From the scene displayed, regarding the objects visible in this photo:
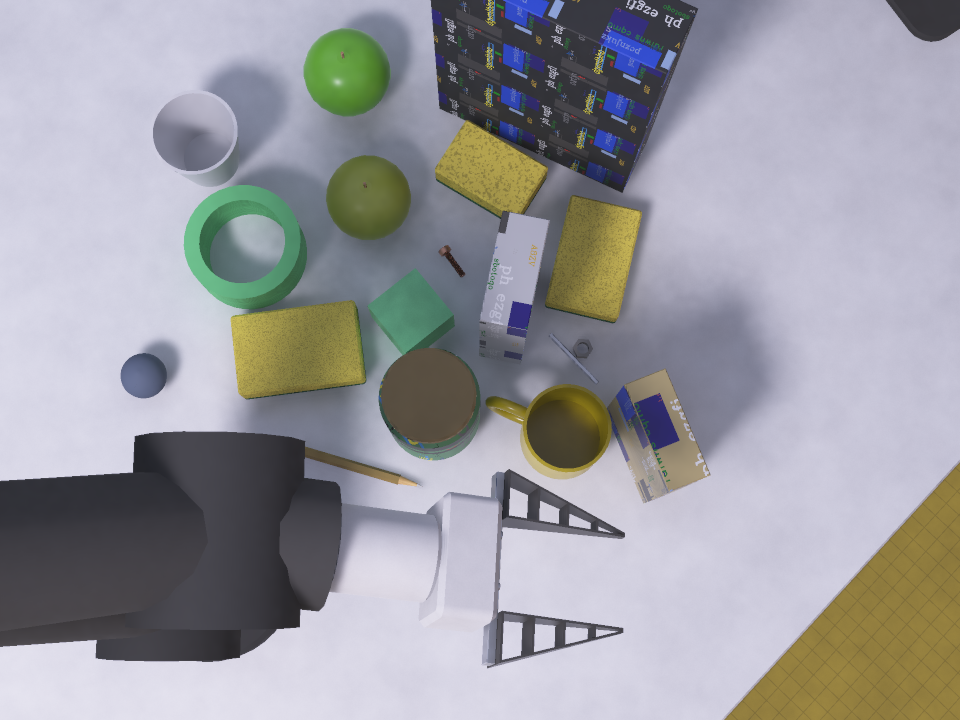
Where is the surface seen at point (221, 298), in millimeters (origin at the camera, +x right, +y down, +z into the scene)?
(-231, -55, 1204)

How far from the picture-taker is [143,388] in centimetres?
118.4

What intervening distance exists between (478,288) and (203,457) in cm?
48.5

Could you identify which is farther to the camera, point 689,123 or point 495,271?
point 689,123

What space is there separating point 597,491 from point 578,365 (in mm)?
115

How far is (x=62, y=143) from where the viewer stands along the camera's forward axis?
4.120 feet

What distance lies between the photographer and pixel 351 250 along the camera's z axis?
1.240 m

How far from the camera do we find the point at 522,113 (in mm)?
1169

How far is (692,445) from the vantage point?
1.045 metres

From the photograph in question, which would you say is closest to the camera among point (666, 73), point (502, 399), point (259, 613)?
point (259, 613)

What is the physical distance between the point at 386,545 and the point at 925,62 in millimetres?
757

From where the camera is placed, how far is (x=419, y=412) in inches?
42.49

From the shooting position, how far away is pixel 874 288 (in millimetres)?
1235

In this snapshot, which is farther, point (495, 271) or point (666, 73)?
point (495, 271)

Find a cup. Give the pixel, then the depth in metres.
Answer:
(196, 137), 1.253 metres

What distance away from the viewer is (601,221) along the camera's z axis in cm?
121.8

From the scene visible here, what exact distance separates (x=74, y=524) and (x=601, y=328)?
609mm

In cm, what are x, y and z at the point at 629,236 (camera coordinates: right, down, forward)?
(13.5, -11.2, 121.6)
